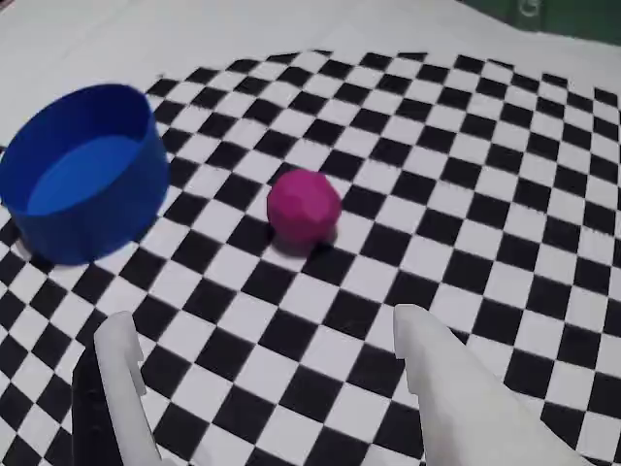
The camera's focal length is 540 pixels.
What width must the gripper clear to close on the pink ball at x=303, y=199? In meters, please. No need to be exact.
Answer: It's about 0.03 meters across.
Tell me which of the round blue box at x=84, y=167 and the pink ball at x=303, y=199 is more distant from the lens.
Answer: The more distant is the round blue box.
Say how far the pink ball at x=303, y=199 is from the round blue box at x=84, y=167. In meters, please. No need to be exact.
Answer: About 0.16 meters, straight-line.
